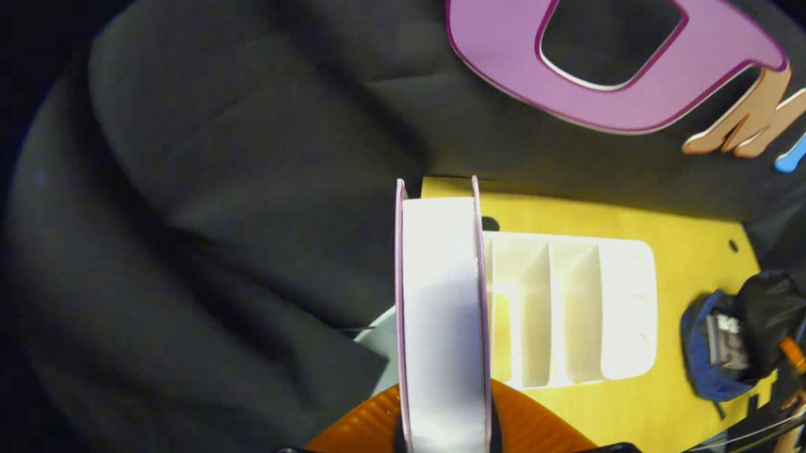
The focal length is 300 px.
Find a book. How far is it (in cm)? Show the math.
Pixel: (443, 344)
Edge pixels: (397, 352), (488, 349)
Size in pixels = √((488 - 397)² + (352 - 349)²) = 91 px
True size ≈ 3.5 cm
Depth = focal length · true size / size in pixels = 300 · 3.5 / 91 = 11.5 cm
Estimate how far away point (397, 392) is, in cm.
12.6
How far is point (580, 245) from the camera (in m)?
0.419
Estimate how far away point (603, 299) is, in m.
0.395
